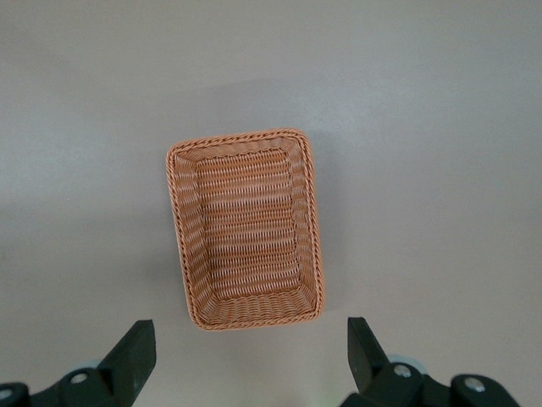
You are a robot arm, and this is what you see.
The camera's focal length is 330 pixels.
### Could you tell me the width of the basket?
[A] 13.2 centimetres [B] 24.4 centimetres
[B]

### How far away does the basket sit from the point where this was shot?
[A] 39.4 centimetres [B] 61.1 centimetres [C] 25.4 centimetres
[B]

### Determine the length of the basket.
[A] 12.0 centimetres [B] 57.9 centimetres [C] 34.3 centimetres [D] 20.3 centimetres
[C]

